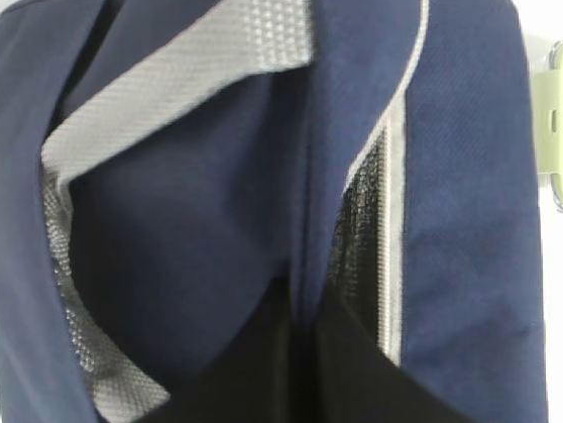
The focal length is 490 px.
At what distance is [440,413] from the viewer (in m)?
0.07

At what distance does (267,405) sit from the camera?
2.62 inches

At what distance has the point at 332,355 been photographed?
83 mm

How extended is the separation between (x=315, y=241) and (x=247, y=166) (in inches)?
1.05

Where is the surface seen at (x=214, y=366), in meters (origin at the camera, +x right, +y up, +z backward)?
(-0.010, -0.024, -0.078)

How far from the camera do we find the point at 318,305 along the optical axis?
102mm

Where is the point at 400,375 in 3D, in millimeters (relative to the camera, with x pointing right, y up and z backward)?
(19, -26, -78)

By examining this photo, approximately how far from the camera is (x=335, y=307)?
10.1cm

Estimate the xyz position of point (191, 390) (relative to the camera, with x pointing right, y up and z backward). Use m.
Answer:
(-0.013, -0.025, -0.071)

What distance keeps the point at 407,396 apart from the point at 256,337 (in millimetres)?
29

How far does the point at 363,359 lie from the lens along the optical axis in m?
0.08

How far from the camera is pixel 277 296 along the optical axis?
106mm

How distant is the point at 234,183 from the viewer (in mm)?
121

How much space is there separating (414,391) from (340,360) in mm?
13

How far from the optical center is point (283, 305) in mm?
102
